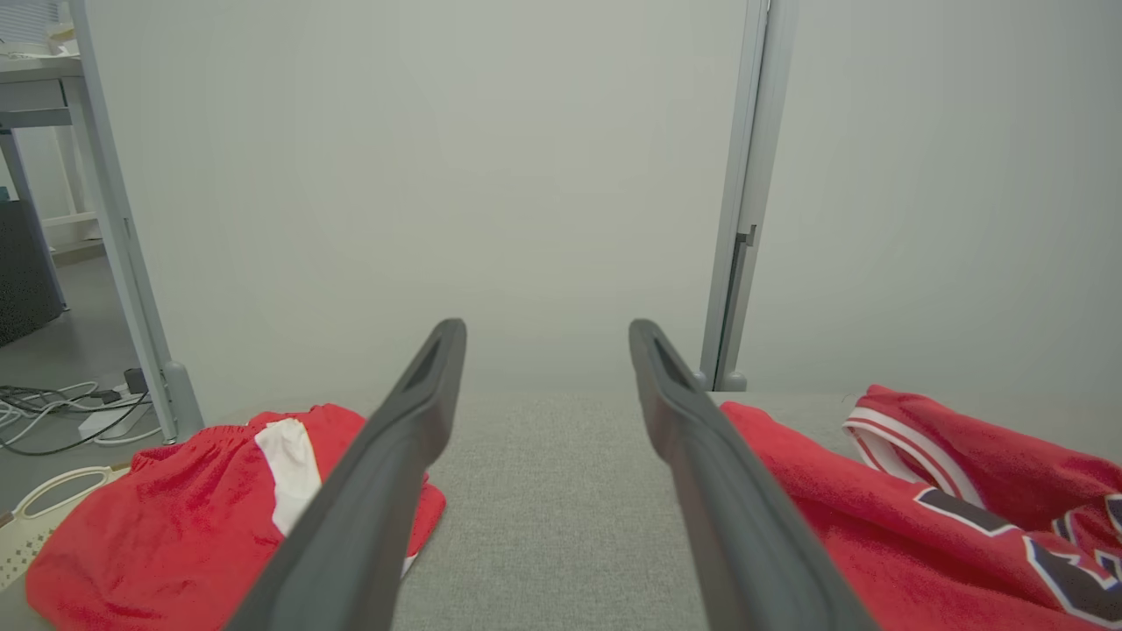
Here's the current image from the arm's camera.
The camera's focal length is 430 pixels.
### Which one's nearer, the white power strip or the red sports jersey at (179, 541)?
The red sports jersey.

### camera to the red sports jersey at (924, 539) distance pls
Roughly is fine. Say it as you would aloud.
Twenty centimetres.

